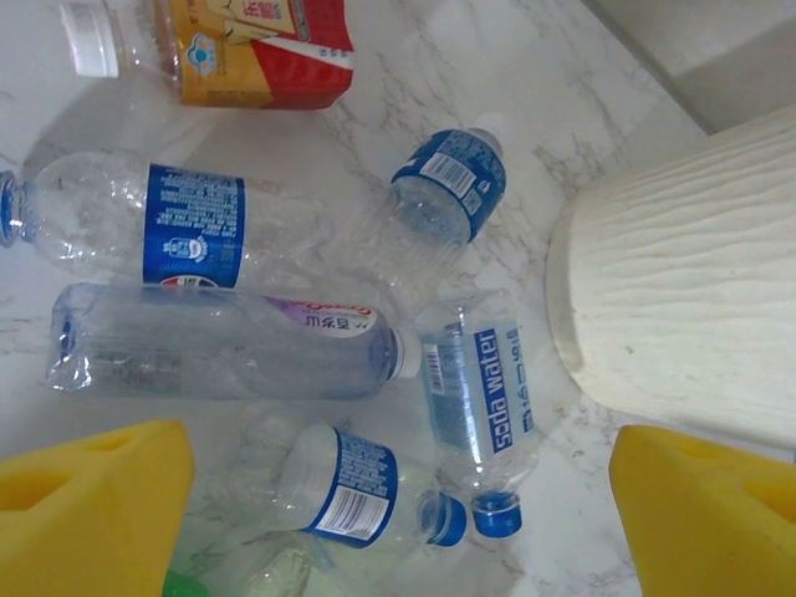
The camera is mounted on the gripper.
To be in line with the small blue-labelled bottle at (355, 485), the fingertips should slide 2.4 centimetres to the left.
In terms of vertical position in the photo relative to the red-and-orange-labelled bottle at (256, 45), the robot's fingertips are further down.
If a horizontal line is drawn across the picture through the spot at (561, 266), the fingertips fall below it.
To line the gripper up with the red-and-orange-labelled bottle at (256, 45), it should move 7.2 centimetres to the left and 6.3 centimetres up.
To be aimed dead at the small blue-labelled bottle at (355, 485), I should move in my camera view down.
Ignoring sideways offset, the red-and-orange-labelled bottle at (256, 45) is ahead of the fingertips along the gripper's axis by 19.3 centimetres.
